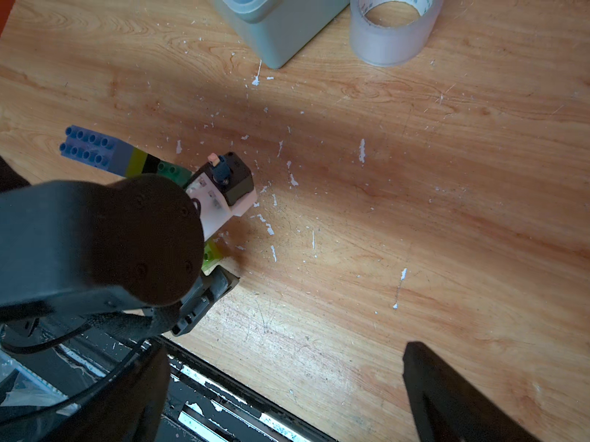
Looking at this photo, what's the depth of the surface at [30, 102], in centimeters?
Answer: 42.1
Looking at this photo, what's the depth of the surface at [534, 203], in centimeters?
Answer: 26.4
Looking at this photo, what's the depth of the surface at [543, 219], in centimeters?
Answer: 26.1
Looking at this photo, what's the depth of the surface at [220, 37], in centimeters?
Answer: 36.0
